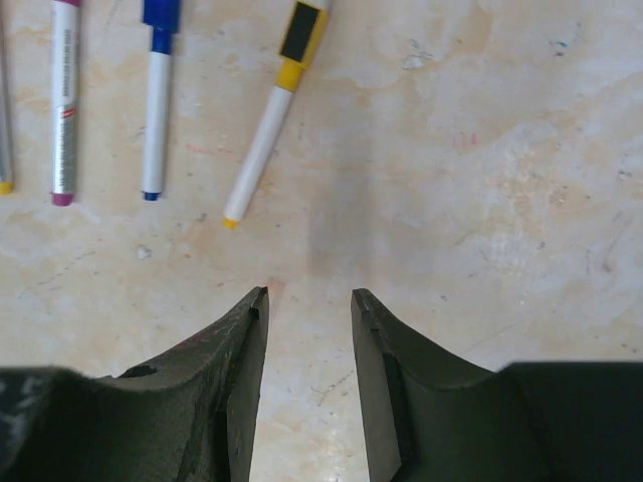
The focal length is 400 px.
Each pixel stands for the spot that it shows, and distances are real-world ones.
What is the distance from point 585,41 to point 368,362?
0.510 feet

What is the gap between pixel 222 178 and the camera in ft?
0.656

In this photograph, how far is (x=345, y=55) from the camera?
17.4 cm

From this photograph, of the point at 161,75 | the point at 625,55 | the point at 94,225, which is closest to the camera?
the point at 625,55

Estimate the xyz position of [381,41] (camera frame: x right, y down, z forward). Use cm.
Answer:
(2.6, -8.8, 17.0)

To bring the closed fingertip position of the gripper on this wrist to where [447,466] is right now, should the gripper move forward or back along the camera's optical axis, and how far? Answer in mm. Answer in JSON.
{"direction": "back", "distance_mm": 95}

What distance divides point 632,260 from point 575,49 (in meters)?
0.095

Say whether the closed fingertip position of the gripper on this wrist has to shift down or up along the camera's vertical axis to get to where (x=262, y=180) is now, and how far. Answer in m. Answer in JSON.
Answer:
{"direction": "up", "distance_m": 0.052}

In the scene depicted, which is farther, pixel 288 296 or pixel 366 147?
pixel 288 296

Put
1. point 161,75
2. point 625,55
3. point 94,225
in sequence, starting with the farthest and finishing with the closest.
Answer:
1. point 94,225
2. point 161,75
3. point 625,55

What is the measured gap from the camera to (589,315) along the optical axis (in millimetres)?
183

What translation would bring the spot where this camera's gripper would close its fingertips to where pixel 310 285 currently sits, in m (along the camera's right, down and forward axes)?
(-0.002, 0.001, 0.057)

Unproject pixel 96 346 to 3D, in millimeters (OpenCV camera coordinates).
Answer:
(-140, 64, 244)

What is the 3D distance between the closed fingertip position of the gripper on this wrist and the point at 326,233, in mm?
55

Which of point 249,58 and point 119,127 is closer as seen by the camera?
point 249,58

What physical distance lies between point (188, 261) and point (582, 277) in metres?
0.197

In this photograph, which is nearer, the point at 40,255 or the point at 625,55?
the point at 625,55

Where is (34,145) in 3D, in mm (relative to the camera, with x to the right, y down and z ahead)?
(-158, -55, 215)

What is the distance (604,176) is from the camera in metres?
0.167

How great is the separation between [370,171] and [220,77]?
0.276 feet

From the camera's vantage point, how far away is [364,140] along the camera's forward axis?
18.2cm

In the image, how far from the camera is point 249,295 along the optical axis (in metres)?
0.134

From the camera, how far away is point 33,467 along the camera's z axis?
0.031 meters

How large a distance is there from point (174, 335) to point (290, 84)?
155 millimetres

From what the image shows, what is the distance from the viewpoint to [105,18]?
0.622 ft

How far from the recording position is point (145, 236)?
8.54 inches

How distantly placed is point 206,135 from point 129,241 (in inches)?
3.04
